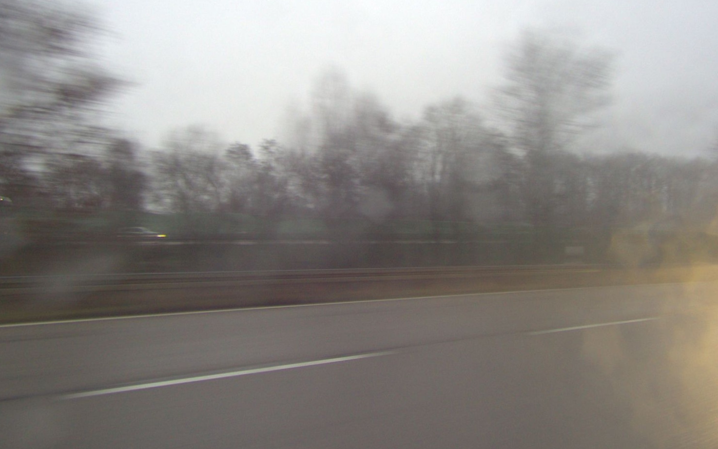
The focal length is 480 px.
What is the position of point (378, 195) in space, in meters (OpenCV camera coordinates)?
(1.04, -1.52, 25.97)

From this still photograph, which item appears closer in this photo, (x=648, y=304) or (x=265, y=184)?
(x=648, y=304)

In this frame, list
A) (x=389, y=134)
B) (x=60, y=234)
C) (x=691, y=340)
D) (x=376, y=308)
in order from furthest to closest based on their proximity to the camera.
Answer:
(x=389, y=134) → (x=60, y=234) → (x=376, y=308) → (x=691, y=340)

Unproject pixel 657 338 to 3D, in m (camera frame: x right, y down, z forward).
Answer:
(4.33, 1.59, 7.15)

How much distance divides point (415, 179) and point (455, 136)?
6.09m

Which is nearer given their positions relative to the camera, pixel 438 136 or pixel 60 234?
pixel 60 234

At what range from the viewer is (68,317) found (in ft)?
24.6

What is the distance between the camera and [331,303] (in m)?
10.1

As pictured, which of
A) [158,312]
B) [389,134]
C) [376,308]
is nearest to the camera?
[158,312]

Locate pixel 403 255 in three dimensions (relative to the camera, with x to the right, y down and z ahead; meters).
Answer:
(1.20, 0.81, 13.07)

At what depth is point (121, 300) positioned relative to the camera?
898 cm

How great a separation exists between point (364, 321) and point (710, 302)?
838 centimetres

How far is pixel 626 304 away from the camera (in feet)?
34.6

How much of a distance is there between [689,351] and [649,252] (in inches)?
544

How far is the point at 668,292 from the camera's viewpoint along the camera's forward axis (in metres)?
13.1

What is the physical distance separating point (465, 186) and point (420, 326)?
24.3m

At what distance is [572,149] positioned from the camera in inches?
798

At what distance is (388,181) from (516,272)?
12.1m

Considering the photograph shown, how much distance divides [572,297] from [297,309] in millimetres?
6496

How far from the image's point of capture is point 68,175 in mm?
13099

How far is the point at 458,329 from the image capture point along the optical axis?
741 cm

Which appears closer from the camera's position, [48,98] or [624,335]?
[624,335]

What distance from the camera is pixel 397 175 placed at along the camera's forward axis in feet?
84.6
